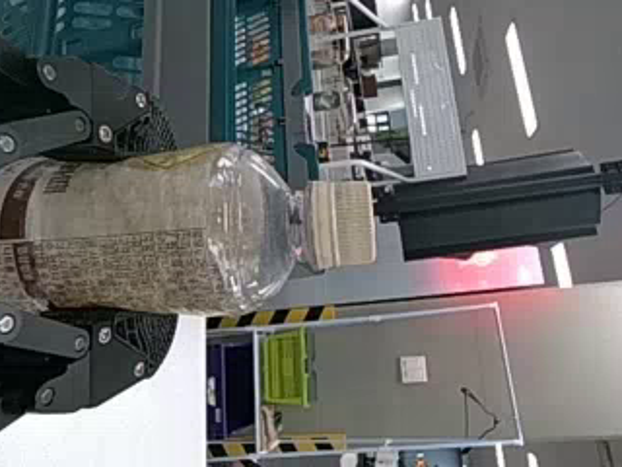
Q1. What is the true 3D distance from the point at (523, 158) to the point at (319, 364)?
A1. about 1.40 metres

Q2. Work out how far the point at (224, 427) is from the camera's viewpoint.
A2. about 1.67 metres

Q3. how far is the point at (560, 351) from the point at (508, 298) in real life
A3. about 0.33 metres

